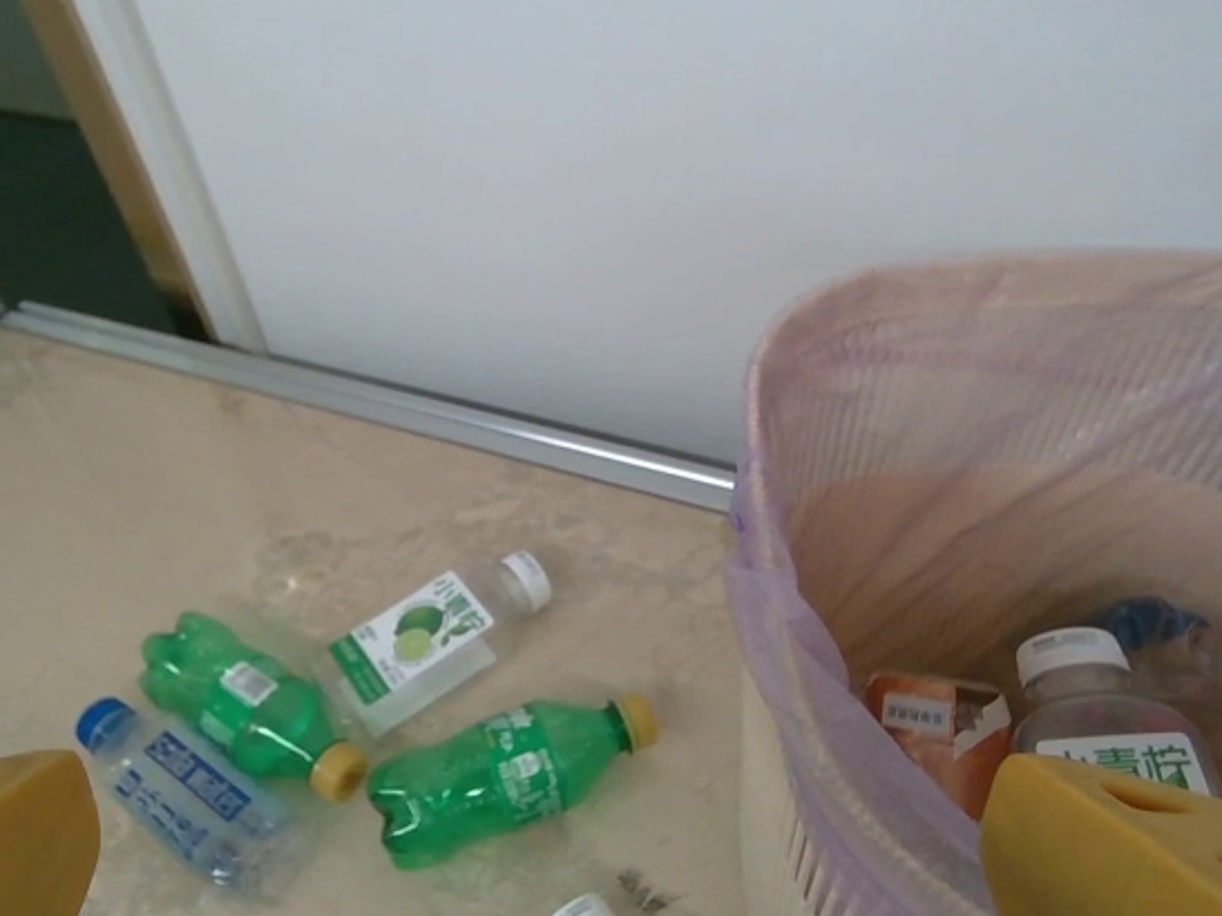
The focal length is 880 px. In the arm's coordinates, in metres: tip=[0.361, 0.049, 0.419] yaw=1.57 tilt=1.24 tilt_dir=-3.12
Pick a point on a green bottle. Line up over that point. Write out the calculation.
Green bottle: pixel (503, 778)
Spot straight below the gripper: below the image
Offset right in the image ≈ -0.041 m
Offset up in the image ≈ 0.165 m
Image right, in the arm's axes = (cos(yaw), sin(yaw)) = (cos(1.57), sin(1.57)) = (0.001, 1.000)
Image up, in the arm's axes = (-sin(yaw), cos(yaw)) = (-1.000, 0.001)
Move = offset right × image right + offset up × image up = -0.041 × (0.001, 1.000) + 0.165 × (-1.000, 0.001) = (-0.165, -0.041) m
New position = tip + move = (0.361, 0.049) + (-0.165, -0.041) = (0.196, 0.008) m
Length of the move = √((-0.165)² + (-0.041)²) = 0.170 m
Lined up before the move (within 0.02 m)? 0.170 ≥ 0.02, so no
